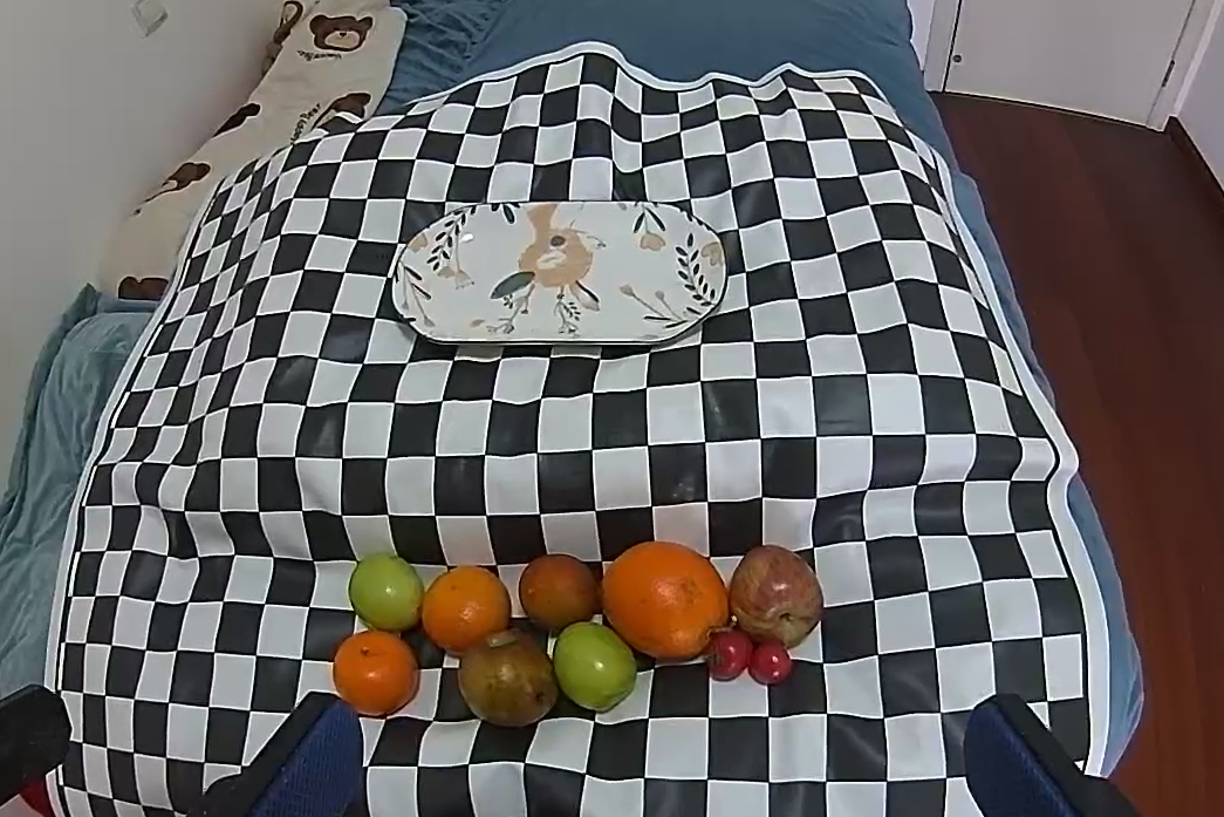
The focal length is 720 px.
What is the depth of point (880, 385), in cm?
43.7
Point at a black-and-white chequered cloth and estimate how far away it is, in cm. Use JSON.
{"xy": [853, 412], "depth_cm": 43.1}
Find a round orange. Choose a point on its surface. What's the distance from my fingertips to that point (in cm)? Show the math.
Where the fingertips would meet: pixel (658, 680), depth: about 12.9 cm
Round orange: pixel (664, 597), depth: about 39.1 cm
Forward = object depth - fingertip depth = 39.1 - 12.9 = 26.2 cm
Right of the fingertips: about 0.5 cm
Down from the fingertips: about 2.6 cm
Straight-line distance = sqrt(forward^2 + right^2 + down^2) = sqrt(26.2^2 + 0.5^2 + 2.6^2) = 26.3 cm
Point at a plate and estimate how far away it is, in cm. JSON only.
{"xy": [501, 274], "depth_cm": 52.2}
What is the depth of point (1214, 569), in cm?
148.5
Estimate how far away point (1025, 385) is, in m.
0.443
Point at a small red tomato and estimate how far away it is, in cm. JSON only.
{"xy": [729, 649], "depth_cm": 39.8}
